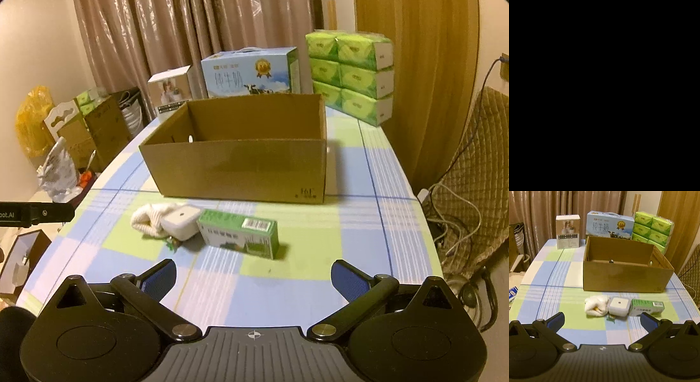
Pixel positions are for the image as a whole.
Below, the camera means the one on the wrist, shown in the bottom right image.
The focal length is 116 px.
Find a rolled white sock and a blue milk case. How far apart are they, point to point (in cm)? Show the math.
Rolled white sock: pixel (595, 306), depth ~ 33.5 cm
Blue milk case: pixel (609, 225), depth ~ 59.9 cm
Offset in the image plane ~ 40.4 cm
Depth offset = 59.9 - 33.5 = 26.4 cm
Total distance = sqrt(offset in the image plane**2 + depth offset**2) = sqrt(40.4**2 + 26.4**2) = 48.3 cm
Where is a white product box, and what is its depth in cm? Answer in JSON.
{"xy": [567, 232], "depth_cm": 56.5}
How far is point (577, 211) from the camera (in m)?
1.24
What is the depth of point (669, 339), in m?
0.06
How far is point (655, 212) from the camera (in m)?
0.65
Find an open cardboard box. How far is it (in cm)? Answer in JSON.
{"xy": [625, 278], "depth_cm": 39.0}
